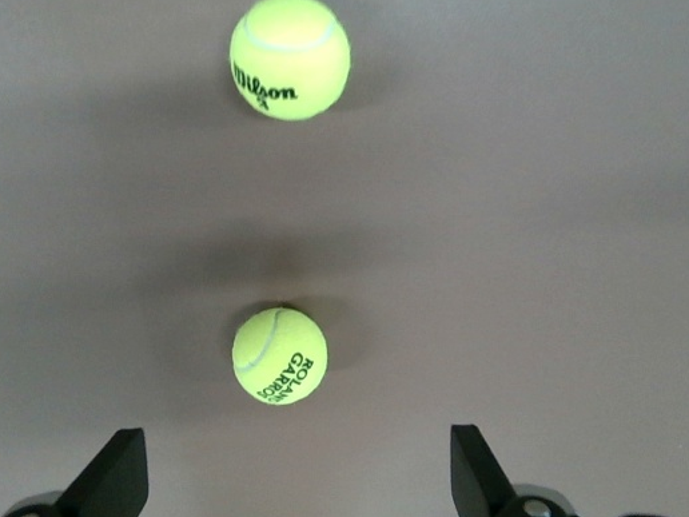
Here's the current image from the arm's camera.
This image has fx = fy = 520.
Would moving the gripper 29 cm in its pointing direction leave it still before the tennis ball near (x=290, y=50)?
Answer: no
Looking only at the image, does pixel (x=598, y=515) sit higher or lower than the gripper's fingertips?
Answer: lower
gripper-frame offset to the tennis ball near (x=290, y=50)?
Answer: 1.0 cm left, 14.8 cm up, 12.0 cm forward
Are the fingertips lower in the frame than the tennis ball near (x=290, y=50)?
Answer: yes
